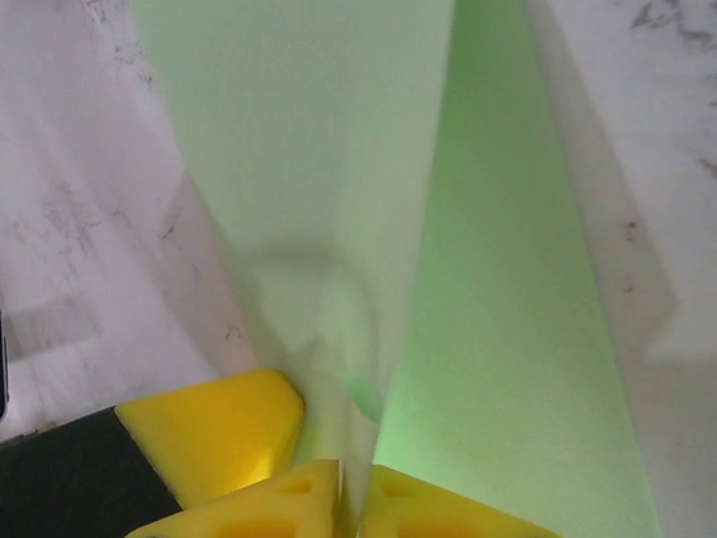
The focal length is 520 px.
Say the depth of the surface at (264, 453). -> 11.3 centimetres or so.
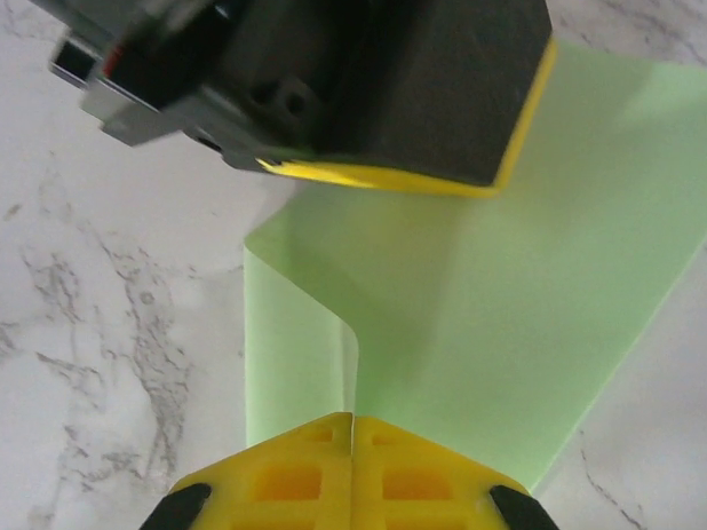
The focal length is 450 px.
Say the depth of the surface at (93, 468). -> 12.5 centimetres or so.
